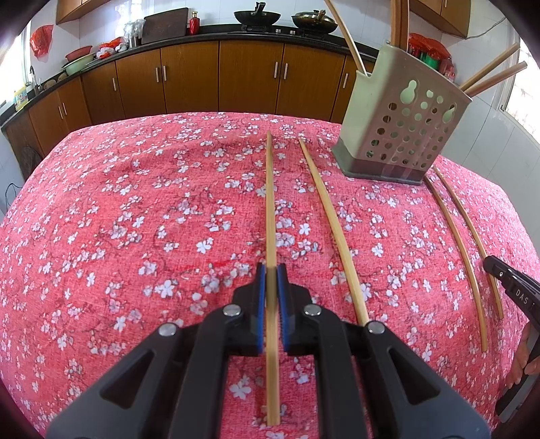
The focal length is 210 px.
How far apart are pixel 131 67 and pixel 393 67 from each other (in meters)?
1.539

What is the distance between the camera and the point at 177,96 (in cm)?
109.7

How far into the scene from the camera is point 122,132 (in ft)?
0.756

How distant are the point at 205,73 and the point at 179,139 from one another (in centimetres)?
115.1

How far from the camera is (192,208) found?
15.5cm

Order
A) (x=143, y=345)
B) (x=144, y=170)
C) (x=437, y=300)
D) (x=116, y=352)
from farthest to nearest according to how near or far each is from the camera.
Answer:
(x=144, y=170), (x=437, y=300), (x=116, y=352), (x=143, y=345)

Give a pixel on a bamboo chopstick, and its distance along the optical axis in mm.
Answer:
(270, 202), 162 mm

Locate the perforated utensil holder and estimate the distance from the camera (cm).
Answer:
(405, 118), 14.8 cm

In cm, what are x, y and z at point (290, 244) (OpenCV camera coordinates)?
(1.5, 1.7, 14.4)

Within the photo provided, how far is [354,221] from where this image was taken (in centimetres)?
16.3

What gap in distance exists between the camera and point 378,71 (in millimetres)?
122

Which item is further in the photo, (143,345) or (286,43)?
(286,43)

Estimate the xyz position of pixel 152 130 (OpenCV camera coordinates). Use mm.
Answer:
(-158, -122, 231)

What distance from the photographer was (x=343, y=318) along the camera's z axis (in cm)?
11.2

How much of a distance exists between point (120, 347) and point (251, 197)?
14.9 centimetres

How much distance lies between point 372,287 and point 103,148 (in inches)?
13.41

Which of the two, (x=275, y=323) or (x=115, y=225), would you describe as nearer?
(x=275, y=323)

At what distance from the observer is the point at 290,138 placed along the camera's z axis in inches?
9.26

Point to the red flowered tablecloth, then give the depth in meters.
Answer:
(134, 220), 0.141 meters

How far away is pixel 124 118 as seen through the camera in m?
1.144
